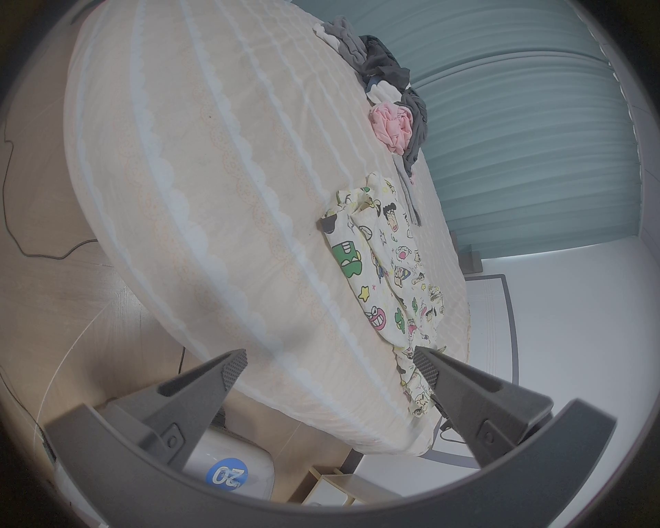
[request] From the camera, how far is the spot at pixel (448, 144)? Use cm. Say it as you would aloud.
[reply] one hundred eleven centimetres
[request] distance camera the spot at pixel (313, 385)
Use cm. Say it as you would aloud.
[reply] eighteen centimetres
[request] What's the distance to the spot at pixel (328, 322) from the camera position? Use cm. Say it as you would aloud.
[reply] twenty centimetres
